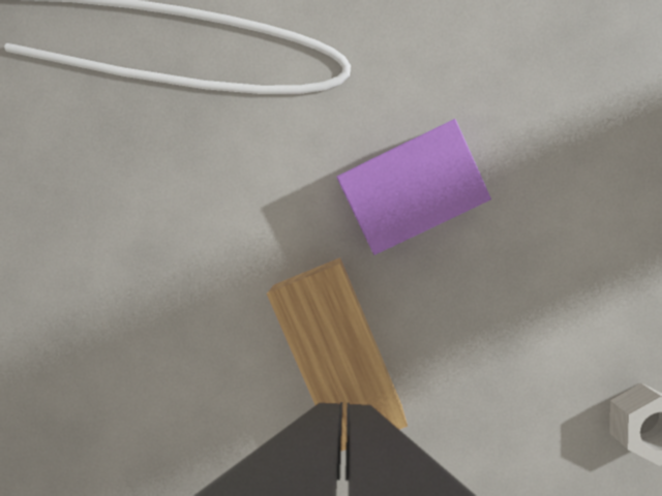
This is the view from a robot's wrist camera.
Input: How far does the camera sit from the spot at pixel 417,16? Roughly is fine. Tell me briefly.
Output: About 7 inches.
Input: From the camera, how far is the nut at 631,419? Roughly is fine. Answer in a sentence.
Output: Its depth is about 7 inches.
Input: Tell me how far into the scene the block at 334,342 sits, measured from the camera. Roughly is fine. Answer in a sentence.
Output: The block at 334,342 sits about 7 inches away.
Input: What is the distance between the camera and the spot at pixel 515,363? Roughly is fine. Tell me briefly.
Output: Looks like 8 inches.
